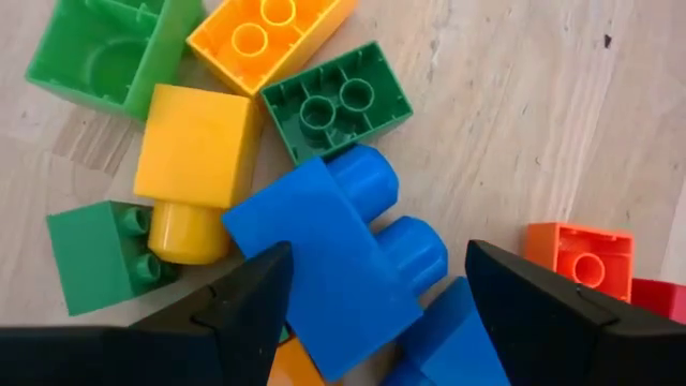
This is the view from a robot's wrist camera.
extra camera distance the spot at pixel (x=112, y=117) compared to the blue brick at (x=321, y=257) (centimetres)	2.8
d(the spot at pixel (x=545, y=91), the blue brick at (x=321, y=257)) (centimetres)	13.3
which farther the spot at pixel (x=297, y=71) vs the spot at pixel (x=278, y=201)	spot at pixel (x=297, y=71)
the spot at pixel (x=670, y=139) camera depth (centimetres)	16.7
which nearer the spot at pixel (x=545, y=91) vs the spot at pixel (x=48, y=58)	spot at pixel (x=48, y=58)
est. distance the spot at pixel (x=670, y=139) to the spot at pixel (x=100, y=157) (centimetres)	26.0
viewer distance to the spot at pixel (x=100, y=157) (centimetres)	14.0
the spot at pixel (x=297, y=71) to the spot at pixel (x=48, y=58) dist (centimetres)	8.2
